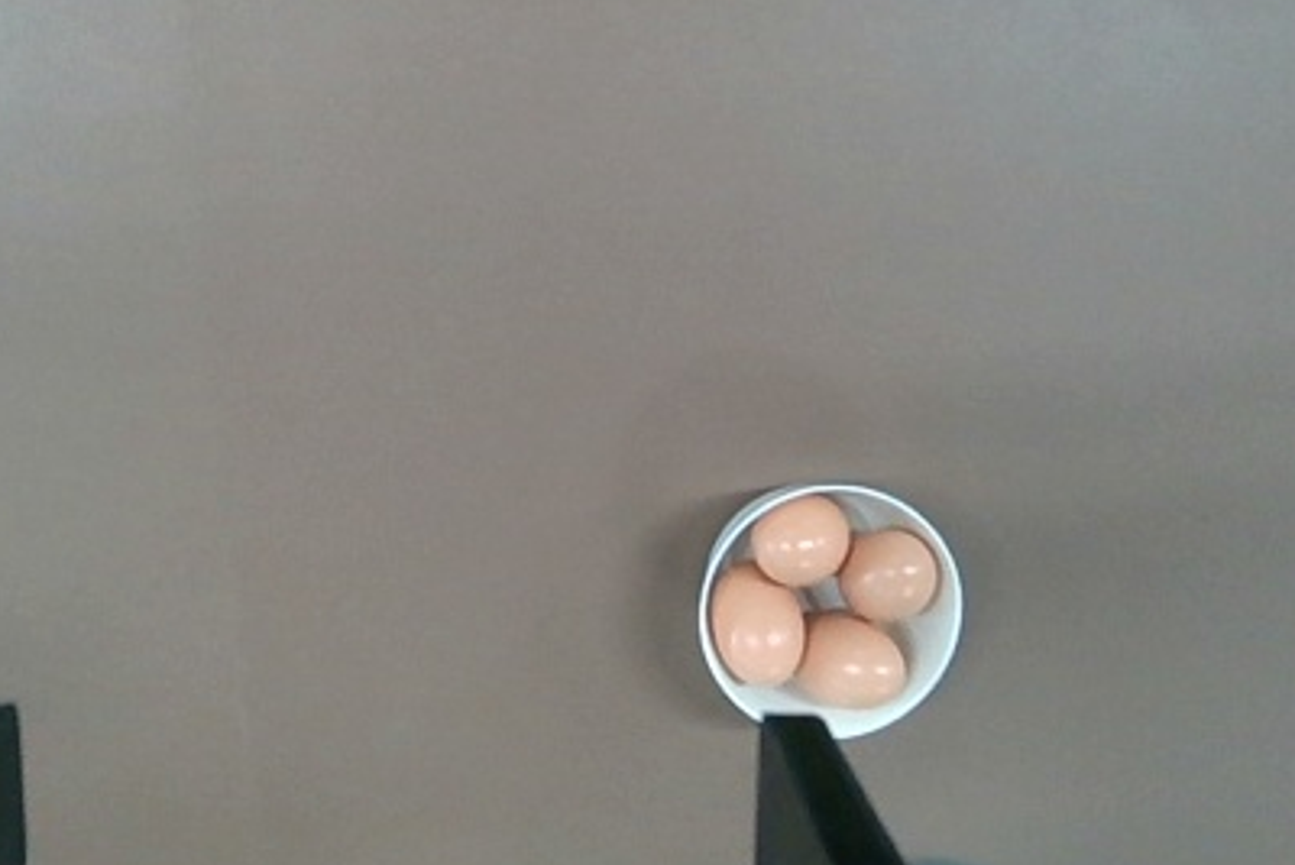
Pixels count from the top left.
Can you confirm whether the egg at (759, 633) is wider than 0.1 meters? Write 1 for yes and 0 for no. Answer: 0
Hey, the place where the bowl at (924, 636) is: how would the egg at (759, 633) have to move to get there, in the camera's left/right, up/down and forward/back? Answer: 0.079 meters right / 0.006 meters down / 0.013 meters forward
